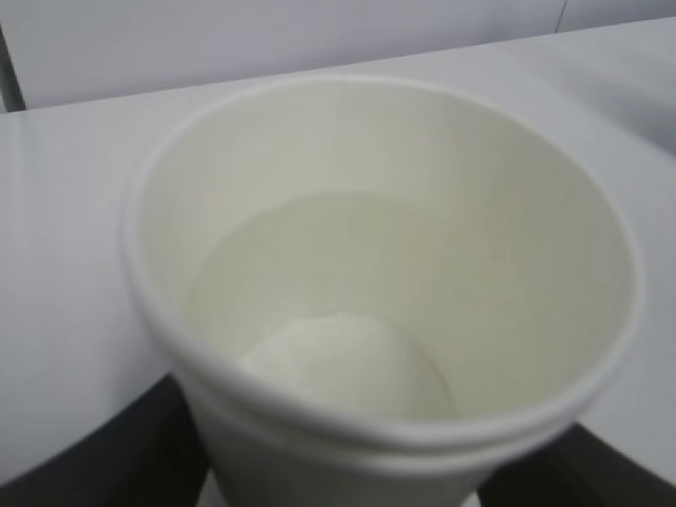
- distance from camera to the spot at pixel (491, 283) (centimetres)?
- ~10.8 centimetres
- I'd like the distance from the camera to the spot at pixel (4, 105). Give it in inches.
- ~10.1 inches
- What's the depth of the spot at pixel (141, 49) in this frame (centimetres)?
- ~27.5 centimetres
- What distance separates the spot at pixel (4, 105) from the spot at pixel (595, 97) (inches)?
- ~13.0 inches
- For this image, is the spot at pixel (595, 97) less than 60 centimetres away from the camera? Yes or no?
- yes
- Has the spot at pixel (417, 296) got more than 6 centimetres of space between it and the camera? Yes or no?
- yes
